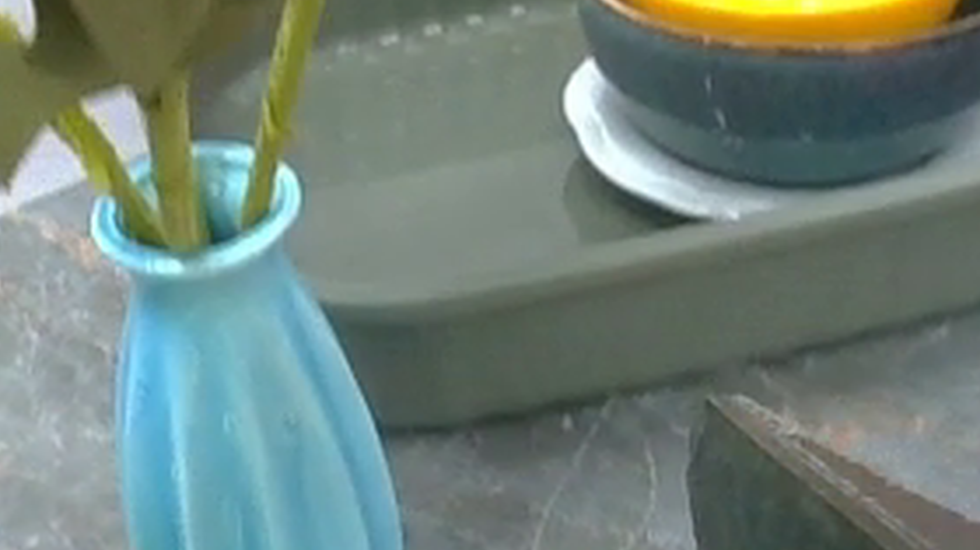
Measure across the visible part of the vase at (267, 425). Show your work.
Real size ~ 5.0 cm
Edges: (119, 457), (366, 404)
Size in the image = sqrt((366 - 119)**2 + (457 - 404)**2) = 253 px
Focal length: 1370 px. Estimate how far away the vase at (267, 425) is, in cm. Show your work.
Depth = focal length * real size / size in the image = 1370 * 5.0 / 253 = 27.1 cm
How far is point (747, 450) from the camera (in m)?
0.131
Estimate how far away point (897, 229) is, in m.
0.342
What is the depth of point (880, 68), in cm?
36.9
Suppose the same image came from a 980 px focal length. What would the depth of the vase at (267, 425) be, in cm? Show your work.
Depth = focal length * real size / size in the image = 980 * 5.0 / 253 = 19.4 cm
